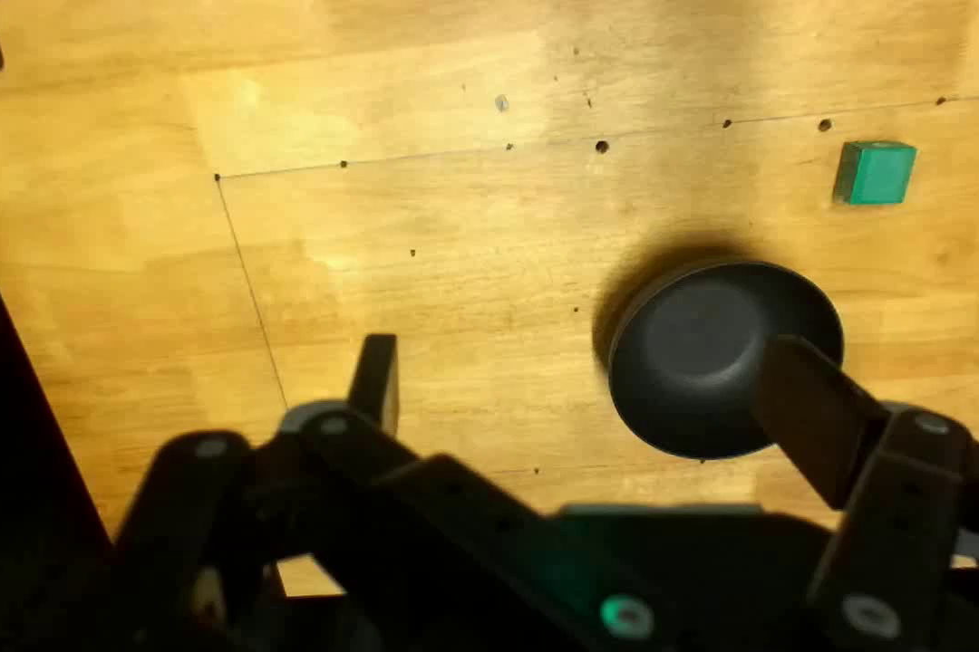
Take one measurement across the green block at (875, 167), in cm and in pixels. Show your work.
Real size ≈ 4.5 cm
Opposite edges: (875, 140), (875, 205)
Size in the image = 205 - 140 = 65 px
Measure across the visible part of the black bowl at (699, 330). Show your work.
Real size ≈ 16.6 cm
Opposite edges: (641, 440), (791, 270)
Size in the image = sqrt((791 - 641)^2 + (440 - 270)^2) = 227 px
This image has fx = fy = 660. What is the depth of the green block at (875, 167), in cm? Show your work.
Distance = focal length * real size / size in the image = 660 * 4.5 / 65 = 45.7 cm
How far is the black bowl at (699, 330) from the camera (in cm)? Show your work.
Distance = focal length * real size / size in the image = 660 * 16.6 / 227 = 48.3 cm
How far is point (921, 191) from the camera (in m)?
0.49
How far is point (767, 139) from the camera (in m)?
0.48
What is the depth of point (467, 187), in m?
0.51
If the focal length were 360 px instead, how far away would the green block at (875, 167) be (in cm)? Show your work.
Distance = focal length * real size / size in the image = 360 * 4.5 / 65 = 24.9 cm
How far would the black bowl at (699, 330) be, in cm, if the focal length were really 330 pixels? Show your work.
Distance = focal length * real size / size in the image = 330 * 16.6 / 227 = 24.1 cm
